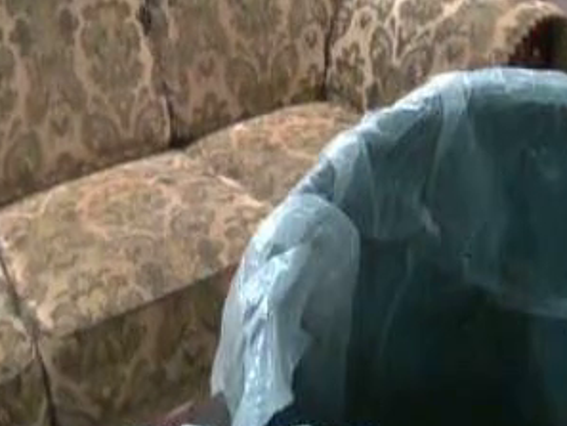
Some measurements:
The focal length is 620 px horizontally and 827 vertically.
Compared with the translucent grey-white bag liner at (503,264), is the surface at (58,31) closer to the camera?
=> no
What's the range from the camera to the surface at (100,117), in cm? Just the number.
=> 165.5
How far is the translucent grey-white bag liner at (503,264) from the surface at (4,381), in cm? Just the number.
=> 96.5
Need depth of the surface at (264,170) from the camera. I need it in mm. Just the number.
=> 1579
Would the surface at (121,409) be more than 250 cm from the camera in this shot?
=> no
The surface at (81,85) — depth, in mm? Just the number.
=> 1625
